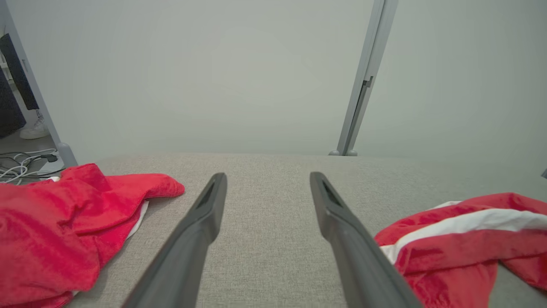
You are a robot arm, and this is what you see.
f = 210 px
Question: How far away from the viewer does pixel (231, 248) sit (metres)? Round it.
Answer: 0.24 m

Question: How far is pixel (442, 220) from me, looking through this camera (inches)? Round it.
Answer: 8 in

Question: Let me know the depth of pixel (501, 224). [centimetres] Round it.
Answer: 21 cm

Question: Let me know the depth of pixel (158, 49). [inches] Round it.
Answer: 22 in

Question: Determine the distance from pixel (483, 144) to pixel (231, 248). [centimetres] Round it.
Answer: 107 cm

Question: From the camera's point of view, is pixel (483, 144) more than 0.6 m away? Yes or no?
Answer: yes

